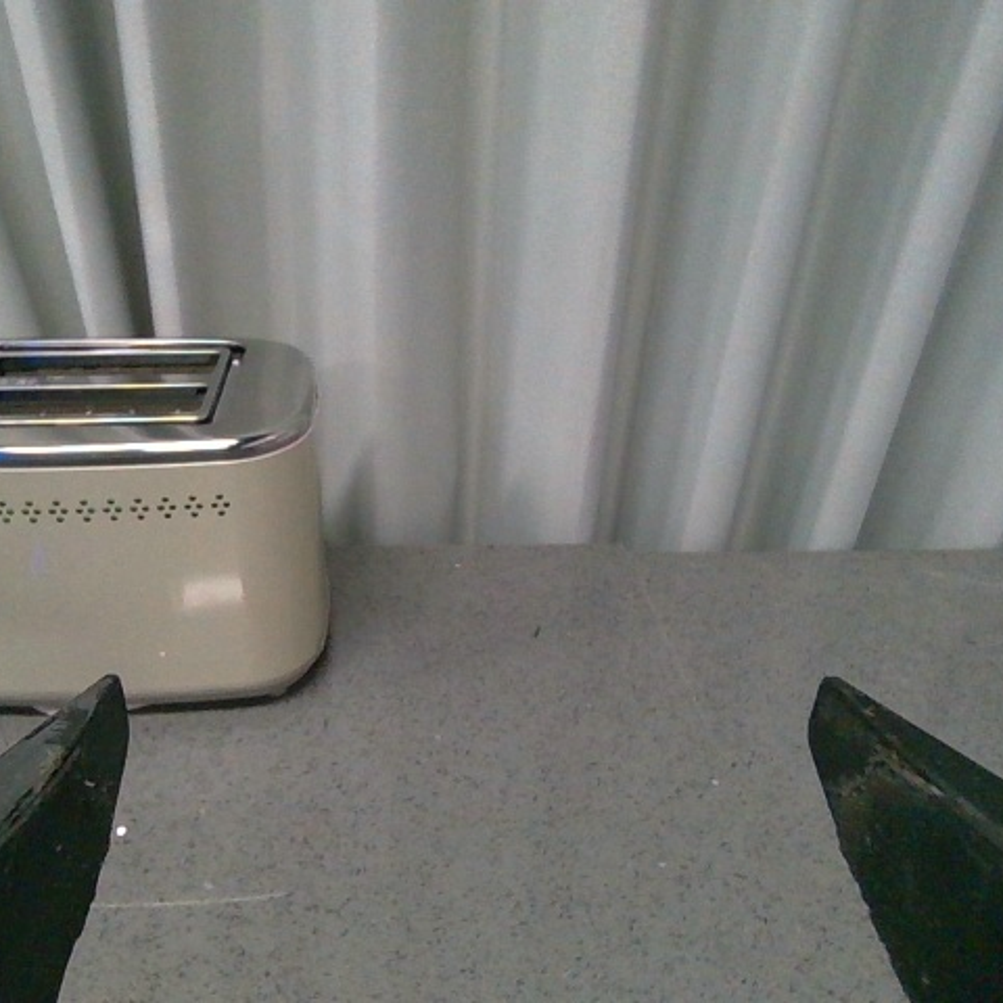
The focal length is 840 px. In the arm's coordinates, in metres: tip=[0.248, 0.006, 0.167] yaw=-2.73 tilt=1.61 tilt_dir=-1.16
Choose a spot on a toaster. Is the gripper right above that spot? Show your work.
Toaster: pixel (90, 525)
Going straight down, the gripper lands: below the image
Error right in the image ≈ -0.160 m
Error up in the image ≈ 0.288 m
Image right, in the arm's axes = (cos(yaw), sin(yaw)) = (cos(-2.73), sin(-2.73)) = (-0.916, -0.400)
Image up, in the arm's axes = (-sin(yaw), cos(yaw)) = (0.400, -0.916)
Move = error right × image right + error up × image up = -0.160 × (-0.916, -0.400) + 0.288 × (0.400, -0.916) = (0.262, -0.200) m
New position = tip + move = (0.248, 0.006) + (0.262, -0.200) = (0.510, -0.194) m
Length of the move = √(0.262² + (-0.200)²) = 0.330 m
Lined up (within 0.02 m)? 0.330 ≥ 0.02, so no
